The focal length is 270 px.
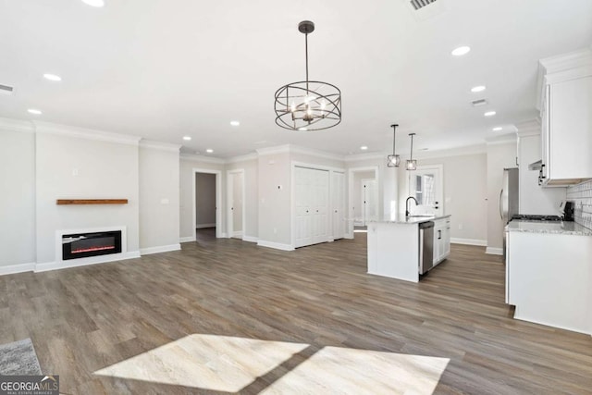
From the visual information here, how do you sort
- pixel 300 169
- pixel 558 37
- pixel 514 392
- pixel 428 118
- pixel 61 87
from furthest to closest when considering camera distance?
pixel 300 169, pixel 428 118, pixel 61 87, pixel 558 37, pixel 514 392

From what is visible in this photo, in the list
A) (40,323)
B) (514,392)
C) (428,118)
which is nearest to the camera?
(514,392)

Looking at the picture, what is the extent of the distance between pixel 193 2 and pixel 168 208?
5604 mm

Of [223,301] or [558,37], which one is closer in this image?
[558,37]

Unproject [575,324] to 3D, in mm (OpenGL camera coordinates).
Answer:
(2686, -1216, -2602)

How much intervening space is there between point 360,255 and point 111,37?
5522mm

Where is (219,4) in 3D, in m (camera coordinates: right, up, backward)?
(-0.54, 1.36, -1.91)

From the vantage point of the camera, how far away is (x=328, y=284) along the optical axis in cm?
406

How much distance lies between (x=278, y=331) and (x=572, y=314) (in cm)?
284

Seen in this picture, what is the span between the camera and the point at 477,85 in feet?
10.9

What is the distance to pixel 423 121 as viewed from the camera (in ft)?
15.9

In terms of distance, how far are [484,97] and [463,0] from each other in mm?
2321

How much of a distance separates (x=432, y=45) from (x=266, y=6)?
1532 mm

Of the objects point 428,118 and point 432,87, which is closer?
point 432,87

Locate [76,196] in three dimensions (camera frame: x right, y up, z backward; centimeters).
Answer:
(-423, 2, -522)

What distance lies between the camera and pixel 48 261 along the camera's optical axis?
4.94 metres

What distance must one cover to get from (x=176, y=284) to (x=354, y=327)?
2.76 meters

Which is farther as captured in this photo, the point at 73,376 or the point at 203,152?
the point at 203,152

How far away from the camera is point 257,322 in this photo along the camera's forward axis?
2828mm

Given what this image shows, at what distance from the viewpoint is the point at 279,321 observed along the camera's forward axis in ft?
9.35

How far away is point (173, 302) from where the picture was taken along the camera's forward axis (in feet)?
11.1

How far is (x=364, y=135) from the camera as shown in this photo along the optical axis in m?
5.84

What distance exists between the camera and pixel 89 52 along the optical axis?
8.38 feet
